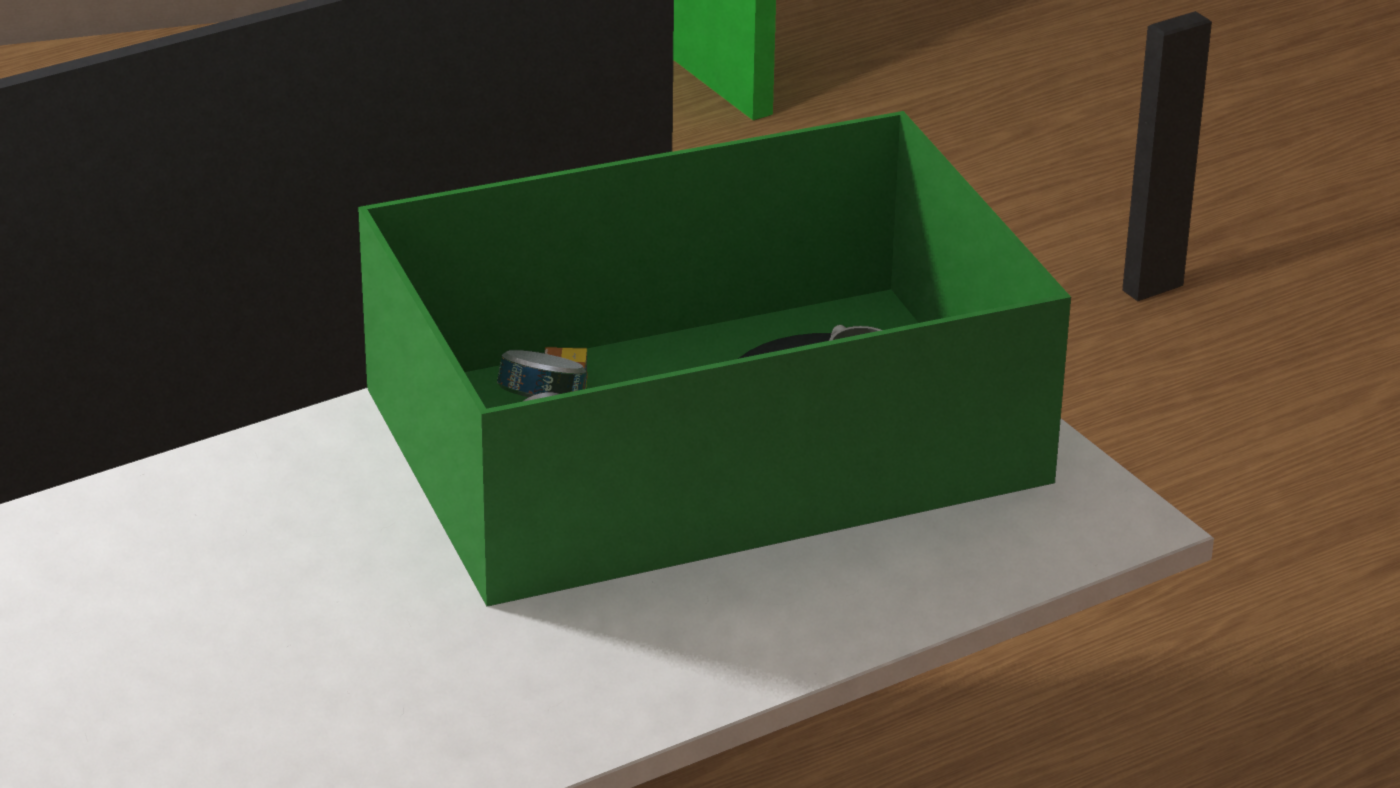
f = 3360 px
[request] How far is the can seen at (539,373) from me, looking through this camera?
[reply] Approximately 10.8 feet.
[request] So how far away from us is the surface at (235,748) in this picture?
[reply] Approximately 9.9 feet.
[request] I want to know how far the surface at (806,459) is from the camera.
[reply] Approximately 10.6 feet.
[request] Can you tell if the surface at (1235,39) is closer to the camera than the surface at (530,492)?
[reply] No.
